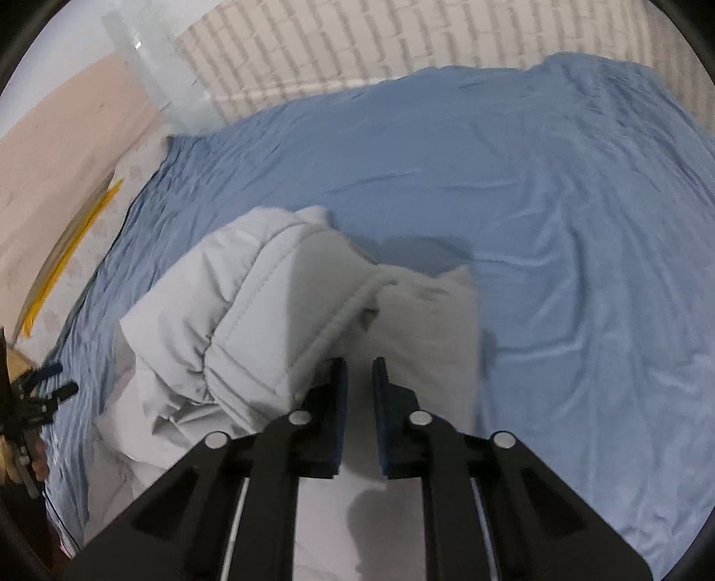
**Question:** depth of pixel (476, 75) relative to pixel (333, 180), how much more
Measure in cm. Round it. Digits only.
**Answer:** 12

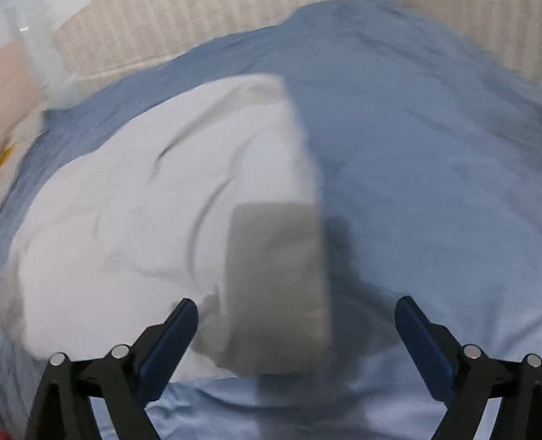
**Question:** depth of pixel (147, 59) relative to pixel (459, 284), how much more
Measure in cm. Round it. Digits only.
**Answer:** 81

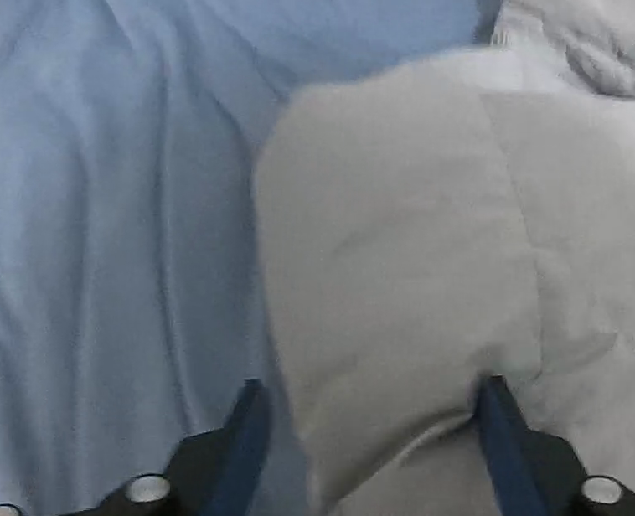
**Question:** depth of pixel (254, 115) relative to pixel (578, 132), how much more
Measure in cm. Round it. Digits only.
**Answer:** 11

